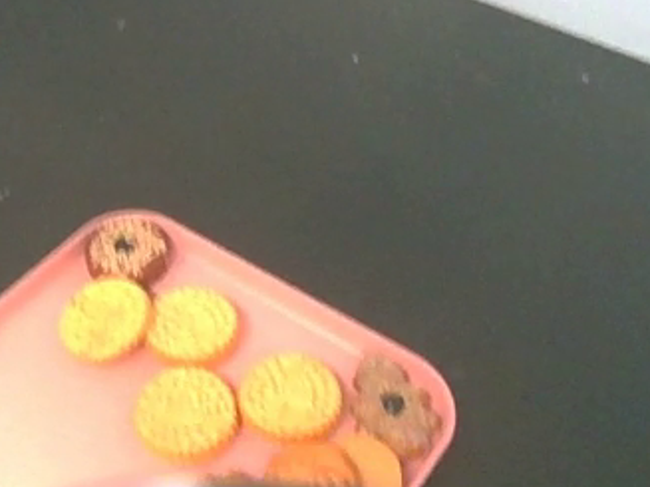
**camera to the spot at (x=621, y=116) distance pls
Roughly is fine.**
0.58 m

**Estimate the camera's range to the spot at (x=88, y=100). Roughly is fine.**
0.56 m

**Find the depth of the spot at (x=539, y=36). Roughly is fine.**
0.64 m

**Compute the depth of the spot at (x=279, y=82) in camera coordinates. Roughly is fine.**
0.58 m

**Where along the depth axis is the spot at (x=404, y=257), counting from the camera? Roughly is fine.**
0.48 m

**need distance the spot at (x=511, y=428) to the spot at (x=404, y=257)
Roughly is fine.**
0.11 m

**Give the depth of the spot at (x=410, y=136) relative to the camera. Roughly is fine.**
0.55 m

